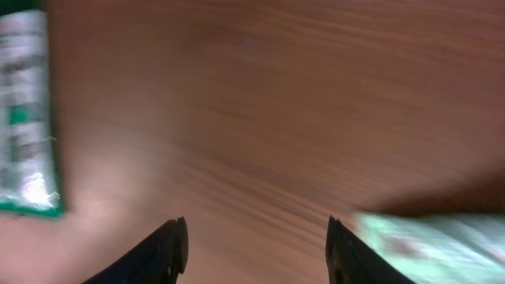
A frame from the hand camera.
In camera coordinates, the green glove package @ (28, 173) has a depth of 33 cm.
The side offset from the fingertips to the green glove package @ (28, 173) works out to 29 cm to the left.
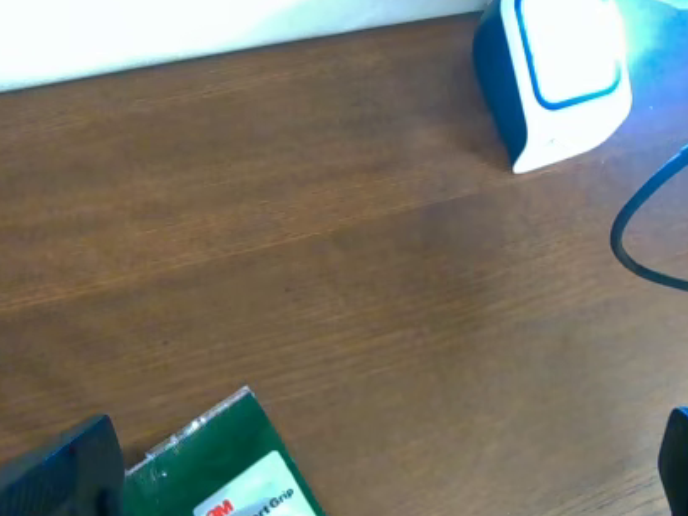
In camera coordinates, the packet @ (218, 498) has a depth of 34 cm.
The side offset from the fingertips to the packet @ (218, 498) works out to 11 cm to the left.
